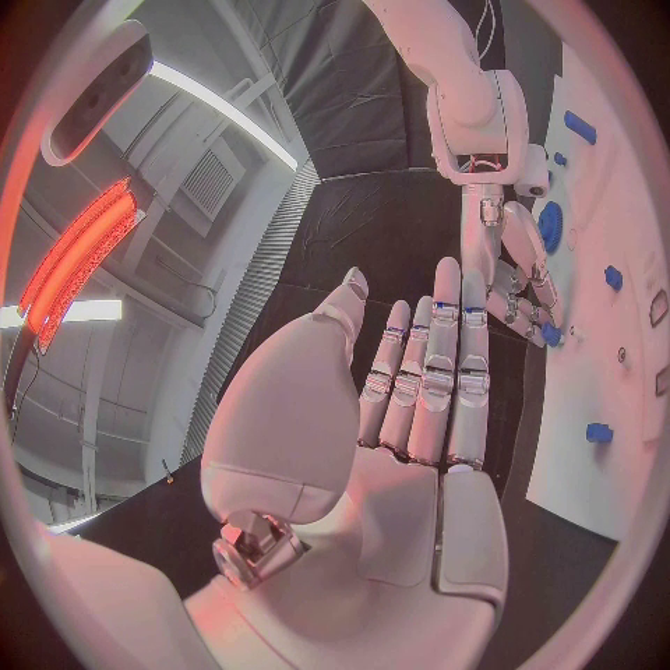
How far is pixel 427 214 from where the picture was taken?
0.867 meters

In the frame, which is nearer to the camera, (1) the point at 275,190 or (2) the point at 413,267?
(2) the point at 413,267

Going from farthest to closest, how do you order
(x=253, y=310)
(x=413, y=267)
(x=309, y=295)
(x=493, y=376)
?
(x=253, y=310) → (x=309, y=295) → (x=413, y=267) → (x=493, y=376)

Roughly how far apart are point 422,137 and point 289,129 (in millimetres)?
2174

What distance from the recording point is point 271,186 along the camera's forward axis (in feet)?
6.127

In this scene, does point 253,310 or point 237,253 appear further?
point 237,253

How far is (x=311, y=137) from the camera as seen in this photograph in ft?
3.554

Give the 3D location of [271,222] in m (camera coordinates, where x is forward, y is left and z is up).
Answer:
(1.572, 0.617, 0.845)

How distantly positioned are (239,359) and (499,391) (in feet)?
4.567

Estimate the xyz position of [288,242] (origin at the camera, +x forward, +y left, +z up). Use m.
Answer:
(1.351, 0.381, 0.578)

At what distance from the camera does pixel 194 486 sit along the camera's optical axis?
20.24 inches

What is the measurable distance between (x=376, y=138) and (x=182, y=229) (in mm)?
1925

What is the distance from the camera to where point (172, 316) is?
1441 mm

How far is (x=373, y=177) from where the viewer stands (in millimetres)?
1126

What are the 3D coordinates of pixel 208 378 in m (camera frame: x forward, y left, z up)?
(1.332, 1.067, -0.281)

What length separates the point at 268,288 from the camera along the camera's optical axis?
1.294 m

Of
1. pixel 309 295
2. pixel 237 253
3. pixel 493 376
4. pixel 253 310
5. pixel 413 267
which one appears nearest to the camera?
pixel 493 376

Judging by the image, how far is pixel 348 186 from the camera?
119.7 cm

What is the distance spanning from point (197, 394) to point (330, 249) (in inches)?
57.07

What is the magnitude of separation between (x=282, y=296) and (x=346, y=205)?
2.092 ft

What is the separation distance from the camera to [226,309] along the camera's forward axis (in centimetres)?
149.0

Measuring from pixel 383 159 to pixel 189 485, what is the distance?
1765 mm
